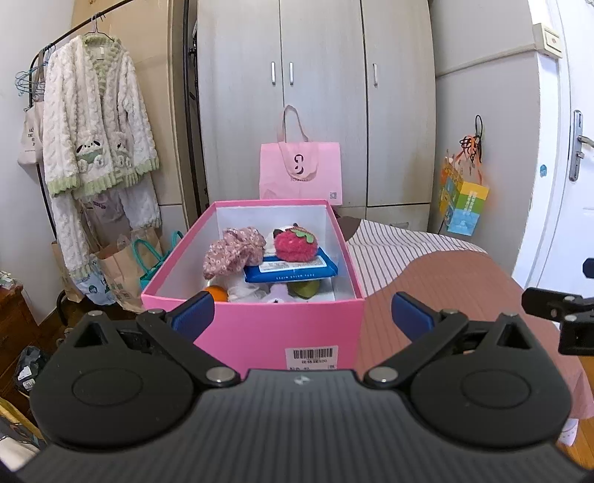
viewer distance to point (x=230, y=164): 112 cm.
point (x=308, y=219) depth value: 49 cm.
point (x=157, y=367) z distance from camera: 6 cm.
